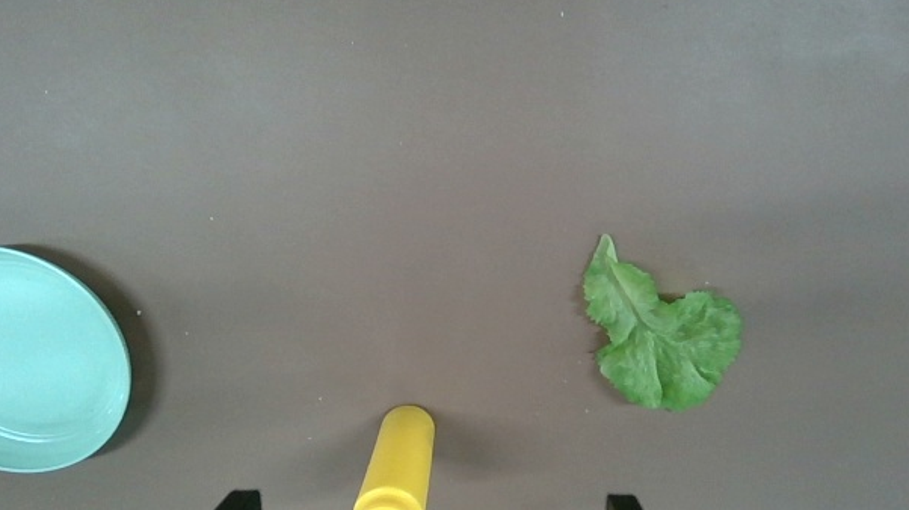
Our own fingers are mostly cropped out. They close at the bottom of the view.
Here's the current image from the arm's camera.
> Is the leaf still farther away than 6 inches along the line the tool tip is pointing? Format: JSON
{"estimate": true}
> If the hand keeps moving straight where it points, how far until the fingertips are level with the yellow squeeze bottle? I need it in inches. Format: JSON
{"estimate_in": 8.1}
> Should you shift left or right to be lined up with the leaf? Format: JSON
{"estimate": "right"}
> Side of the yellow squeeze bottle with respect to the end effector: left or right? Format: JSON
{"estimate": "left"}
